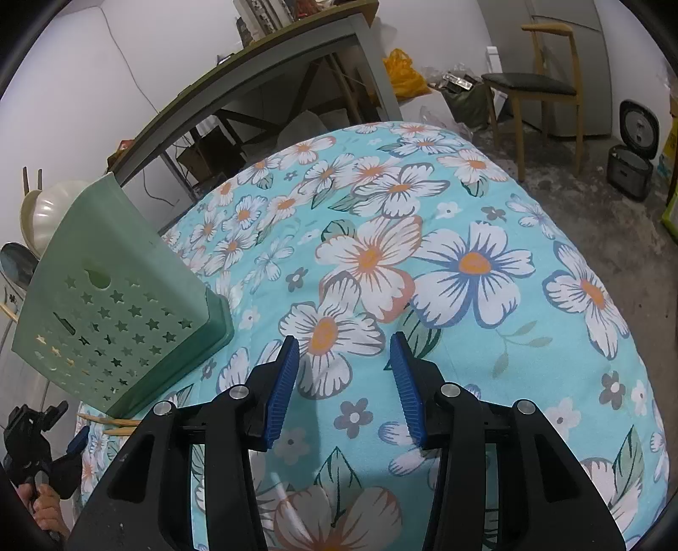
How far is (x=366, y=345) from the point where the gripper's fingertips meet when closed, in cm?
1.5

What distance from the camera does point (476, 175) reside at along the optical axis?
0.173m

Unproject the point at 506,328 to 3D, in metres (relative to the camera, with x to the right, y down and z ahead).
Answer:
(0.068, 0.021, 0.095)

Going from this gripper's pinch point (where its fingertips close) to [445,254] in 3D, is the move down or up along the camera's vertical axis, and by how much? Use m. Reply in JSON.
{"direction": "up", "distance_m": 0.050}

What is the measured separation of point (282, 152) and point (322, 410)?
0.316 m

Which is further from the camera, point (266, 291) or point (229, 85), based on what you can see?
point (229, 85)

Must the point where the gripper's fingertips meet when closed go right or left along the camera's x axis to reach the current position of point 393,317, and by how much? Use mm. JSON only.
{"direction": "right", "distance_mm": 21}

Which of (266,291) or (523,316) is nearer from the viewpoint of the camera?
(523,316)

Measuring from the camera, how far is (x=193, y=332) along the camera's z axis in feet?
0.509

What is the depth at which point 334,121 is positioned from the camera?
38.23 inches

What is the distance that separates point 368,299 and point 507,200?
11.6 cm

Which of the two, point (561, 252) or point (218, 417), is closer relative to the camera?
point (218, 417)

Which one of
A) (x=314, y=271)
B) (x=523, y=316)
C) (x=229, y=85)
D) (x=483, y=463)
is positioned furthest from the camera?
(x=229, y=85)

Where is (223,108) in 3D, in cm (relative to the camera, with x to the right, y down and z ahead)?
(-74.3, -103.2, 120.7)

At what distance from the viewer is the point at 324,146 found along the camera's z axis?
0.961ft

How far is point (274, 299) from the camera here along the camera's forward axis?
165mm

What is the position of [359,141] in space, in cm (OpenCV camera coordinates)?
(1.6, -16.2, 27.8)

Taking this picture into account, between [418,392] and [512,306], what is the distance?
0.198ft

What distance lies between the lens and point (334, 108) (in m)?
1.086

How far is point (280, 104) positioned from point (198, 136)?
0.507 metres

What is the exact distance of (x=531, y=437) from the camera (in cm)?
5.1

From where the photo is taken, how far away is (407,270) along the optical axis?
0.446ft

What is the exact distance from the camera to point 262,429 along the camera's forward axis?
0.212 feet

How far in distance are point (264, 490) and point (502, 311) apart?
0.451 ft

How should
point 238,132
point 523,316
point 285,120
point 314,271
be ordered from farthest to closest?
1. point 238,132
2. point 285,120
3. point 314,271
4. point 523,316

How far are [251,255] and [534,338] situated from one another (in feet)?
0.698

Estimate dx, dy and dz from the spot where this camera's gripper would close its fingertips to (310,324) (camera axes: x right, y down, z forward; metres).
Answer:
(-0.020, -0.012, 0.009)
